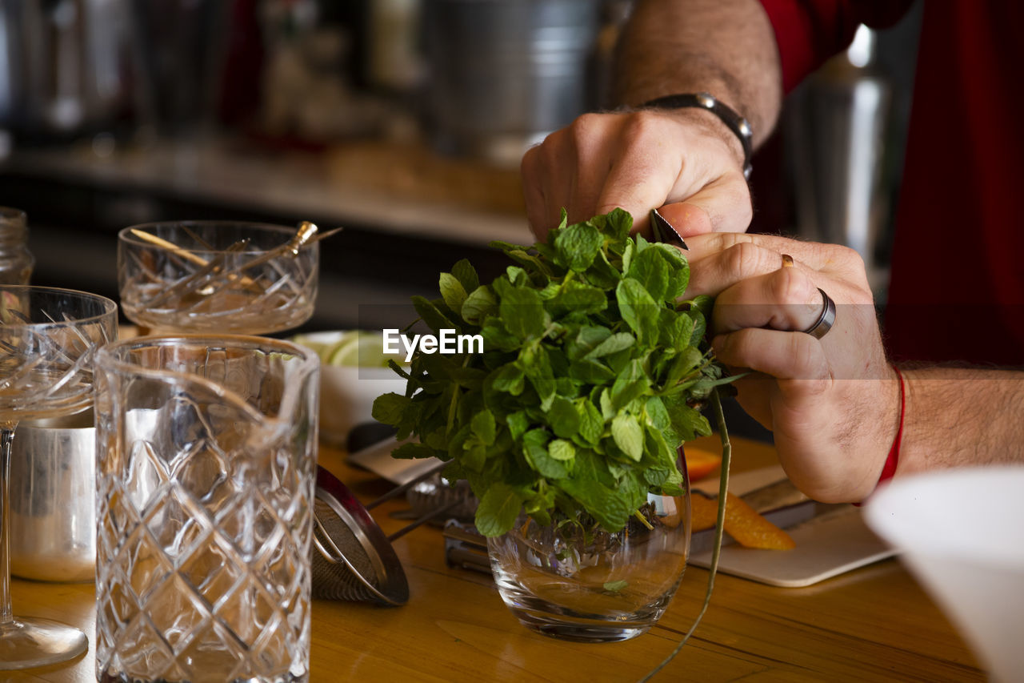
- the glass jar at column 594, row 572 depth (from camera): 74.2 cm
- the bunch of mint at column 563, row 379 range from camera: 67.9 cm
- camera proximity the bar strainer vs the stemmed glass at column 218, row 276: the bar strainer
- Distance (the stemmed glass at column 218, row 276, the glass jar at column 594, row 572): 32.1 cm
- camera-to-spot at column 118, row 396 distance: 65.6 cm
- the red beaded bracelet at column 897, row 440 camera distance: 86.6 cm
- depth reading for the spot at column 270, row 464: 65.9 cm
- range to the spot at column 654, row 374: 69.7 cm
